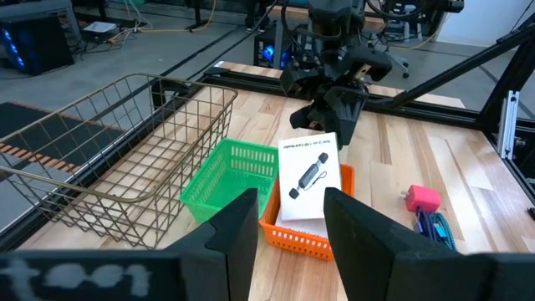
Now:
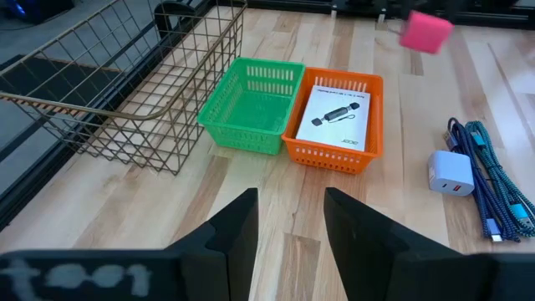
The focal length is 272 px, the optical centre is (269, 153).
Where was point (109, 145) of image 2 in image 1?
[85, 216]
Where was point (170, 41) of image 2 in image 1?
[162, 115]
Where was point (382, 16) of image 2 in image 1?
[358, 107]
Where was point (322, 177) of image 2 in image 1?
[296, 262]
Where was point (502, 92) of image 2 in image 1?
[459, 185]
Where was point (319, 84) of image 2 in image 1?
hidden
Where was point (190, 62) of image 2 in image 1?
[179, 135]
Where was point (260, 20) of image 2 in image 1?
[247, 101]
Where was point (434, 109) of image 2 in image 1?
[401, 198]
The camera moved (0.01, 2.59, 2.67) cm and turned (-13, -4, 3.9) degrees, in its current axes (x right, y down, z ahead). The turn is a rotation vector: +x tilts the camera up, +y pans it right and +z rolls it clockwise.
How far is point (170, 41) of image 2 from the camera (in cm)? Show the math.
Match in image 1: (162, 115)
Lens distortion: small
With the camera's turn undone = (162, 115) rotated by (13, 4, -3.9) degrees = (174, 58)
Shift in y = 58 - 41 = 17 px
Pixels from centre = 58 - 153 = -95 px
Depth = (focal length × move down - pixels from centre × move ahead) / shift = (272 × 2.59 - (-95) × 2.67) / 17 = (704.48 - (-253.65)) / 17 = 958.13 / 17 = 56.4 cm
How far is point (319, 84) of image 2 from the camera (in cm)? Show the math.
Match in image 1: hidden, so can't triangulate
Depth by eye ≈ 41.3 cm
